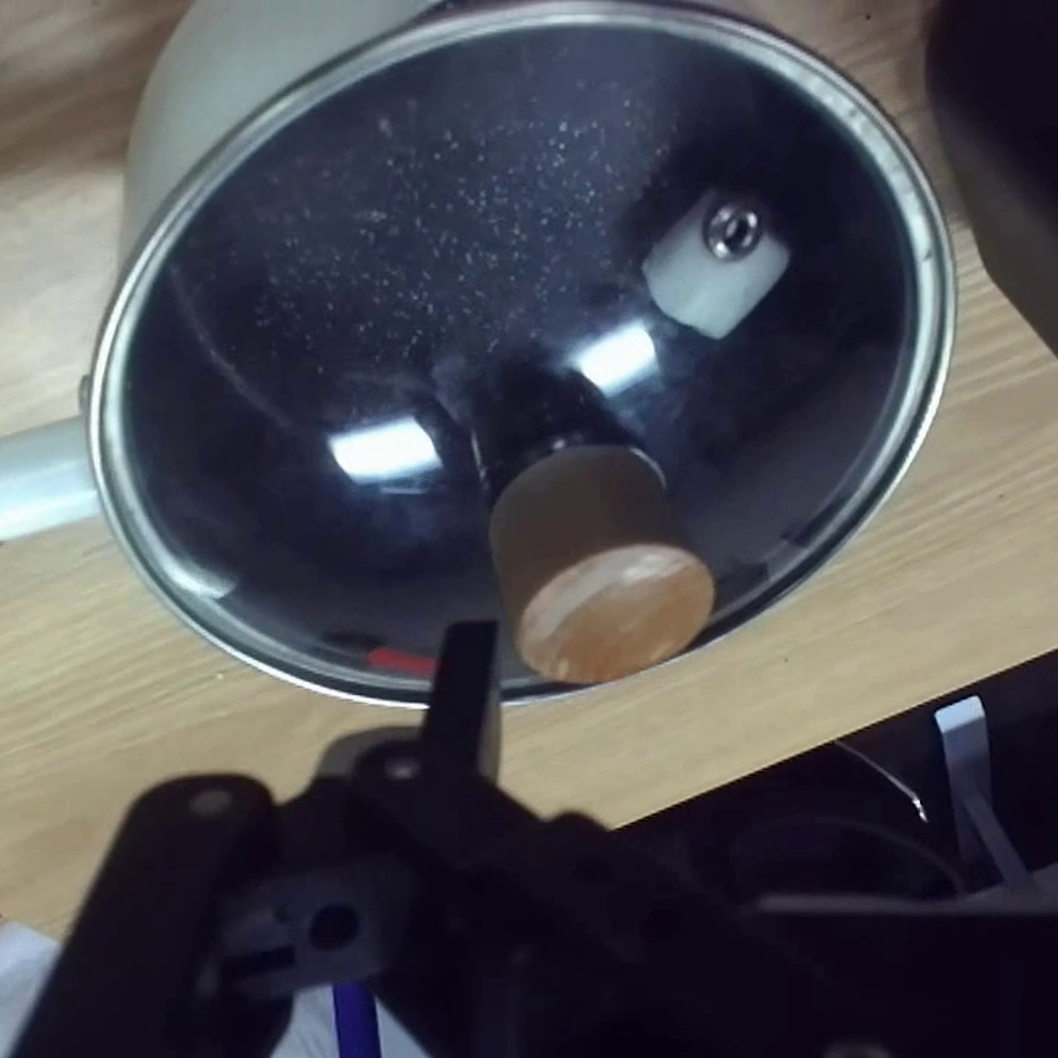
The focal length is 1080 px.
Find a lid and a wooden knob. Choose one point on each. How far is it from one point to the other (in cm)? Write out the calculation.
Lid: at (563, 237), depth ~ 18.1 cm
Wooden knob: at (609, 589), depth ~ 17.7 cm
Offset in the image plane ~ 6.0 cm
Depth offset = 18.1 - 17.7 = 0.4 cm
Total distance = sqrt(offset in the image plane**2 + depth offset**2) = sqrt(6.0**2 + 0.4**2) = 6.0 cm
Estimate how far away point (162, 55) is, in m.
0.224
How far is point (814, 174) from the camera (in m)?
0.183
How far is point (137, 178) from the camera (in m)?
0.196
